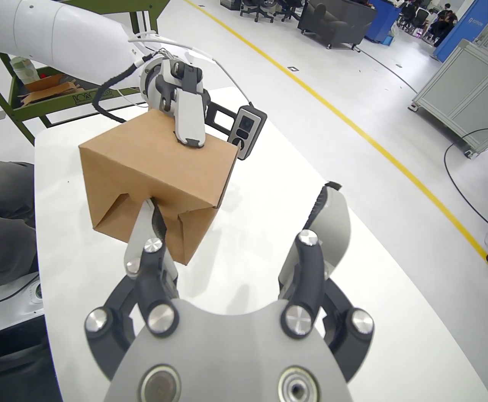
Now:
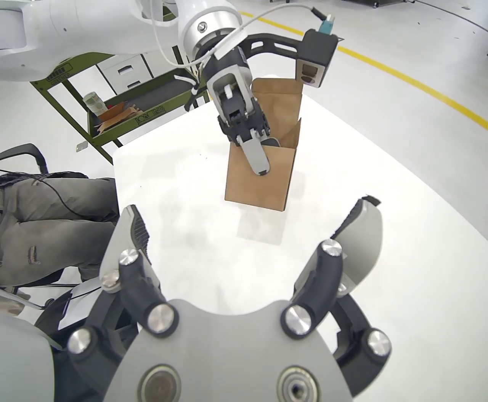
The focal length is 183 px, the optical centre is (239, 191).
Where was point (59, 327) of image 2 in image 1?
out of view
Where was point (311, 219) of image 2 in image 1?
[260, 234]
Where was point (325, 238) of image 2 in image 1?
[271, 253]
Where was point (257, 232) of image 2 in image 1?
[207, 245]
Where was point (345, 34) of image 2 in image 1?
[301, 65]
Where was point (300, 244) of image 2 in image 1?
[248, 258]
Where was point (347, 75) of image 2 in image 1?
[298, 103]
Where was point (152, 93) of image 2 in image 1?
hidden
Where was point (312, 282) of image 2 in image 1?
on the gripper
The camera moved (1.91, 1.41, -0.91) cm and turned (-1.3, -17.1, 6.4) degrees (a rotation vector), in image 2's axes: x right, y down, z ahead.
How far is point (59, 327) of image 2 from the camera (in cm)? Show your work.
Same point in image 1: out of view, so can't triangulate
Depth ≈ 51.9 cm
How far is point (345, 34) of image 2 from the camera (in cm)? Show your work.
Same point in image 1: (301, 65)
Lens distortion: too large to triangulate
Depth ≈ 175.2 cm
